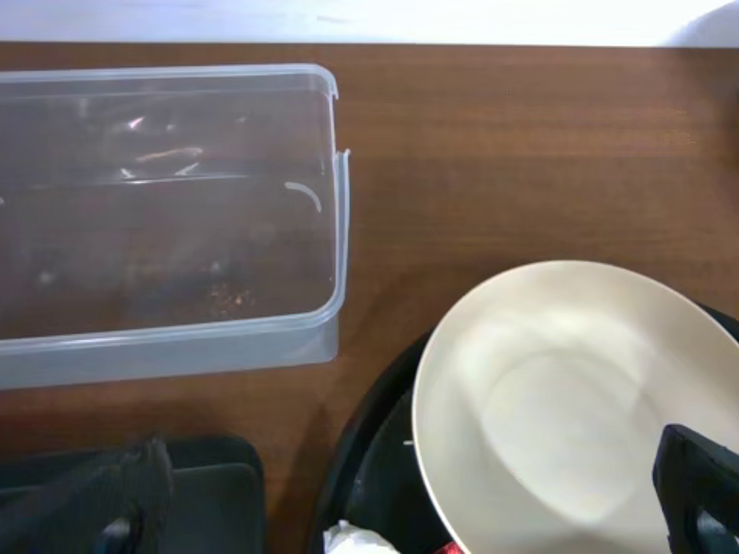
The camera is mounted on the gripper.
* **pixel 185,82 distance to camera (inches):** 13.3
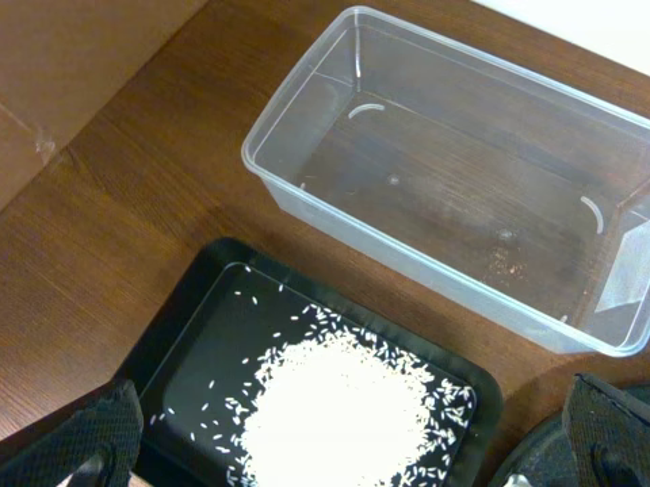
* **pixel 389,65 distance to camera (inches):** 16.7
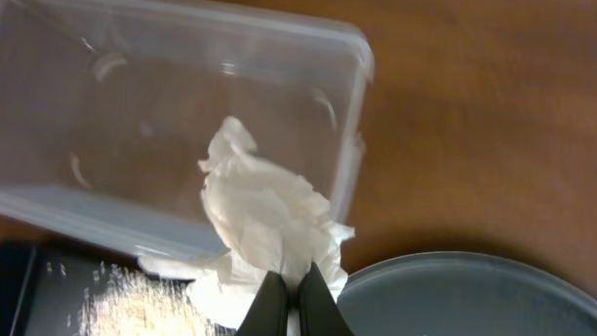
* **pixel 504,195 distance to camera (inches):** 11.5
